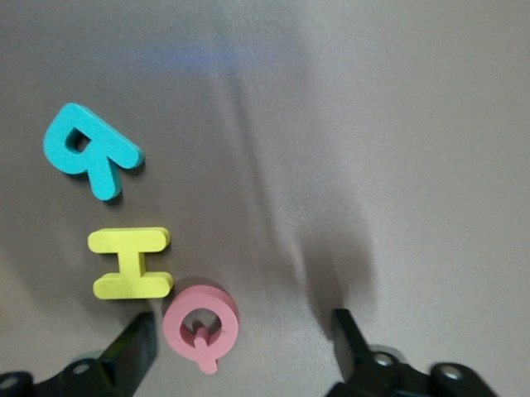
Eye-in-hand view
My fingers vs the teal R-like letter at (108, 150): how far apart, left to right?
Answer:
Looks like 0.051 m left.
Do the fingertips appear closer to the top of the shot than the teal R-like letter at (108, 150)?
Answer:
No.
